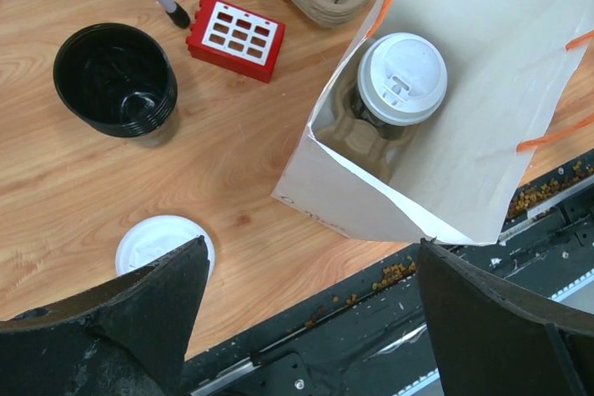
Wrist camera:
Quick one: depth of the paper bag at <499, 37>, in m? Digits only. 0.31
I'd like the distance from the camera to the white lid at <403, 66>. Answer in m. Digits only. 0.34
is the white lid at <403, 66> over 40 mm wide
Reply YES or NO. YES
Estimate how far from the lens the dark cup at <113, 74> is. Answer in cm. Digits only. 34
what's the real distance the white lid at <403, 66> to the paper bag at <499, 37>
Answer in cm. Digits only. 8
